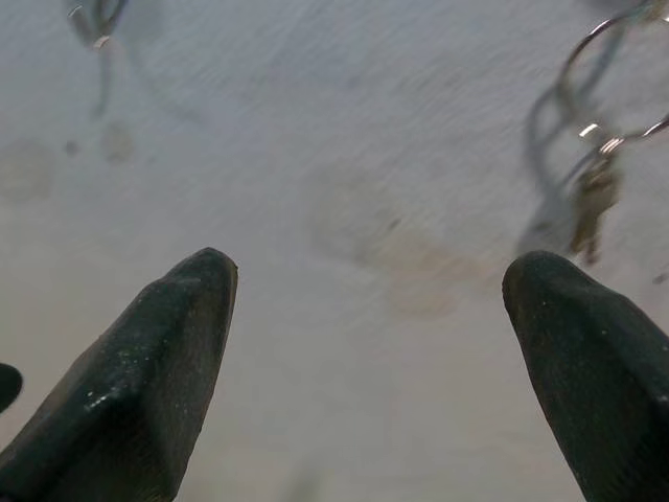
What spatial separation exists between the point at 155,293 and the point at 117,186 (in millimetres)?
216

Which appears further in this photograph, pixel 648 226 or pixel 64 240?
pixel 64 240

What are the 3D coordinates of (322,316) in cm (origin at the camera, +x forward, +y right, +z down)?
(25.0, -0.6, 4.2)

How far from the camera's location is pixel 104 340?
0.211 feet

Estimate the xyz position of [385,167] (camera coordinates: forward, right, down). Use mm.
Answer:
(193, 24, -35)

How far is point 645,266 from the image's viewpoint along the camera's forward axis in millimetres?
170

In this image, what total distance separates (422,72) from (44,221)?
0.932 feet

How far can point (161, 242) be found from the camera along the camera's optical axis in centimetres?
26.9

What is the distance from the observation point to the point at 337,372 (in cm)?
26.8

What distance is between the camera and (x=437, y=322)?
0.222 meters

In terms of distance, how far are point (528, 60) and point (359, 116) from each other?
6.9 centimetres

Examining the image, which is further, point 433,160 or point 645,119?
point 433,160

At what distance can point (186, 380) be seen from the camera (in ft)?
0.232

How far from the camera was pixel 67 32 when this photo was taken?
21.7 centimetres

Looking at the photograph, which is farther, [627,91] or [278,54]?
[278,54]

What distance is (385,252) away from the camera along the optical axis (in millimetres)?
215

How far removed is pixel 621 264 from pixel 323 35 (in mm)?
155
